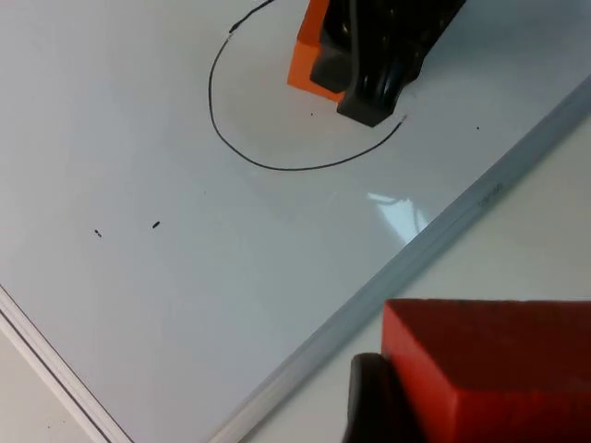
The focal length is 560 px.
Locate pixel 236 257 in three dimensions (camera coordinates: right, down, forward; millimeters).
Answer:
(-41, 17, 376)

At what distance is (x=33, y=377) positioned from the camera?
0.362 m

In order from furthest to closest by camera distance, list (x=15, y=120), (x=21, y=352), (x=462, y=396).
1. (x=15, y=120)
2. (x=21, y=352)
3. (x=462, y=396)

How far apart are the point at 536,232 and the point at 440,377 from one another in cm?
34.3

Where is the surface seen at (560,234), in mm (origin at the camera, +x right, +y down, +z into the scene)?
(181, 2, 395)

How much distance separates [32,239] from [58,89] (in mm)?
105

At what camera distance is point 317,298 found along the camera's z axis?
14.76 inches

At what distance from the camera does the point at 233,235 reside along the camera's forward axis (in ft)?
1.241

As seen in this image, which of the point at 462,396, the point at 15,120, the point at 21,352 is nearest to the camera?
the point at 462,396

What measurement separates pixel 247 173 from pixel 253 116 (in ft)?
0.132

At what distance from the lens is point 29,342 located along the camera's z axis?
0.364m

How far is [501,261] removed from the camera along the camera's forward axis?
0.390 m

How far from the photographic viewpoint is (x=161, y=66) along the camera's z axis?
39.7 cm

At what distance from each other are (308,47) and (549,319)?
249 mm

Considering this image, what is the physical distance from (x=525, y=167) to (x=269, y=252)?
0.623ft

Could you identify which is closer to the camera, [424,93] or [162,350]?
[162,350]

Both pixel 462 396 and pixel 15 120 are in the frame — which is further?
pixel 15 120

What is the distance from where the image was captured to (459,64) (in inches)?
16.01

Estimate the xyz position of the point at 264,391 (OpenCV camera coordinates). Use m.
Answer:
(-0.022, 0.103, 0.364)

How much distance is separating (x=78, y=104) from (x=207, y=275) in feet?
0.485

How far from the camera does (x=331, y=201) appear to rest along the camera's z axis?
1.264 feet

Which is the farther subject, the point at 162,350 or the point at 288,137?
the point at 288,137

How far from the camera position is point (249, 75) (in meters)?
0.397
